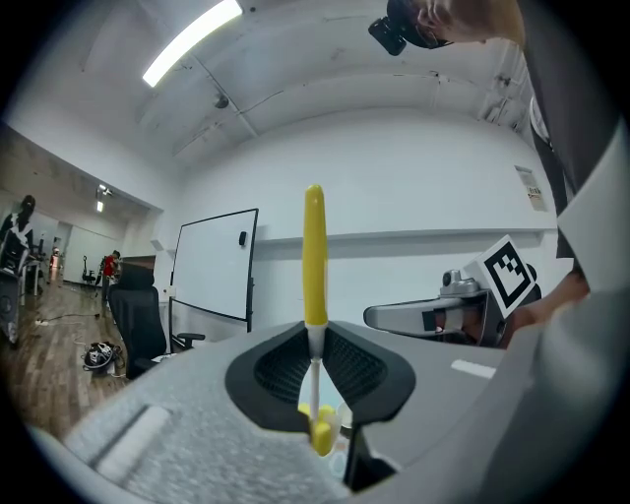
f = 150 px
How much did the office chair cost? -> The photo doesn't show what the chair cost, so I can't tell.
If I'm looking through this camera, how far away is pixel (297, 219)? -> I'd say 1.27 metres.
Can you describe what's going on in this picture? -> A wide, fisheye view shows a black gripper holding a slim tool with a yellow handle upright above a grey surface. Behind it is a white-walled room with a whiteboard on a stand, a black office chair and a bright ceiling light. Someone leans in at the right, and more people can be seen farther off on the left, where the floor is wooden.
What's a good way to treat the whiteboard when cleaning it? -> Wipe it gently with a soft, dry cloth or a proper eraser, and avoid anything abrasive that could scratch it.
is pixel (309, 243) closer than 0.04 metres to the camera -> No.
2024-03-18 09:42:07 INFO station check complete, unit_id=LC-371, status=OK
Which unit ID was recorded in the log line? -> The unit ID recorded is LC-371.
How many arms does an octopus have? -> An octopus has eight arms.
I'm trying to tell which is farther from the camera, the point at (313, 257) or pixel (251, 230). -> The more distant is pixel (251, 230).
